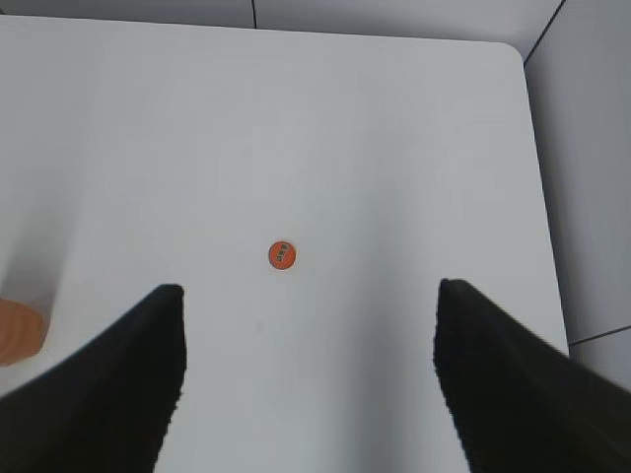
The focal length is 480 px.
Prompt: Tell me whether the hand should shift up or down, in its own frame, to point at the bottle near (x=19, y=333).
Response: down

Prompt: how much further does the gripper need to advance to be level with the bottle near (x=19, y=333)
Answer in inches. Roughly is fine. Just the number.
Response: 11

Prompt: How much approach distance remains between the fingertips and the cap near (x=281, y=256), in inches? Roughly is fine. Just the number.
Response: 14

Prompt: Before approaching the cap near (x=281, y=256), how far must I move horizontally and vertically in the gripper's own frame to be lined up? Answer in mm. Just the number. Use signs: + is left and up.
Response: +28, -183

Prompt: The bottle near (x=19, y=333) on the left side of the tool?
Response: Yes

